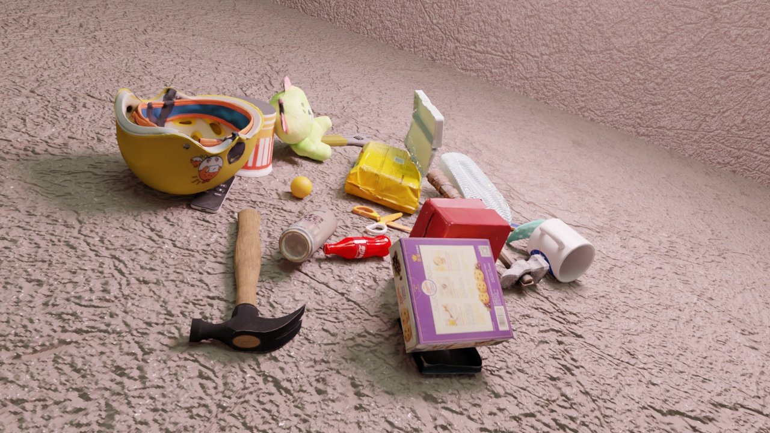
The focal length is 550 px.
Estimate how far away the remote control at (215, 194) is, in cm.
95.5
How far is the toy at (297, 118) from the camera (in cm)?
117.1
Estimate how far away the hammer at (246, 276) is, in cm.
76.8
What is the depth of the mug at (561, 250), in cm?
105.7
